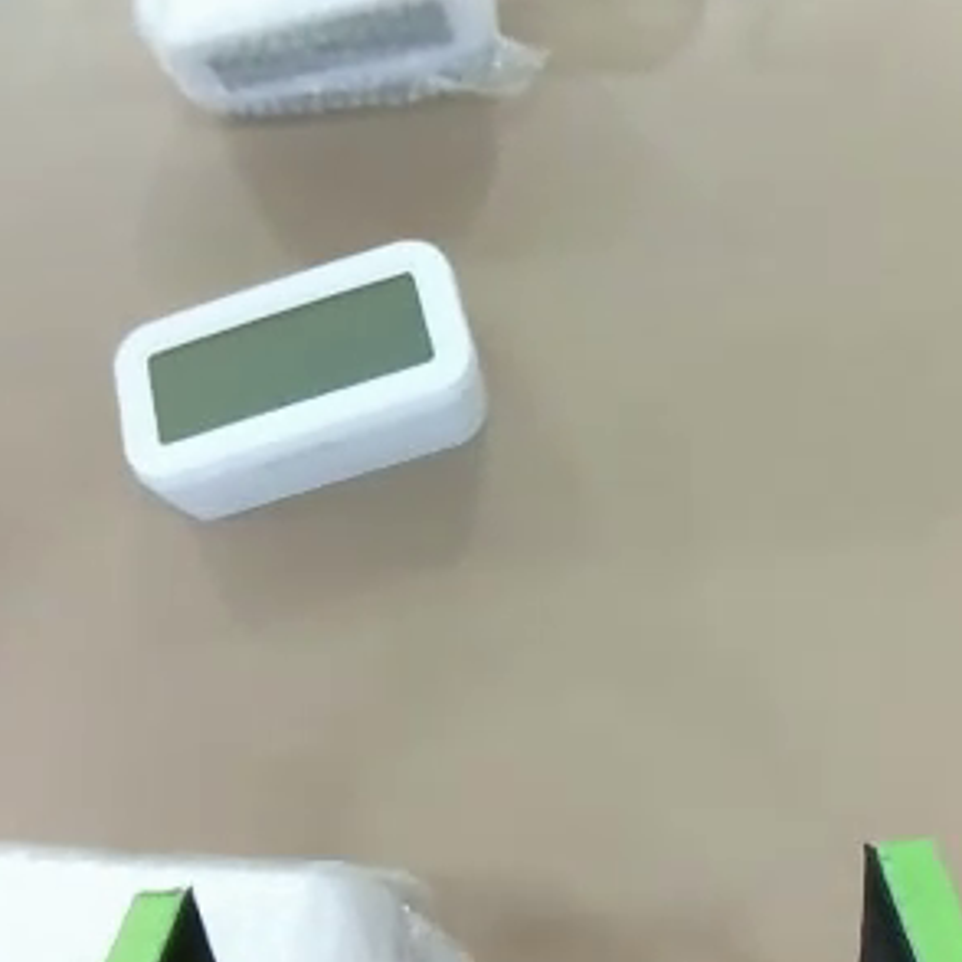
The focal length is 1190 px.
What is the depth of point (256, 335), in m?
0.439
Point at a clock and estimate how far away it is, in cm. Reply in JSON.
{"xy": [302, 381], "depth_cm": 43.1}
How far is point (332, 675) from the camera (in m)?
0.443
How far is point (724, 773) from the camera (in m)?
0.414
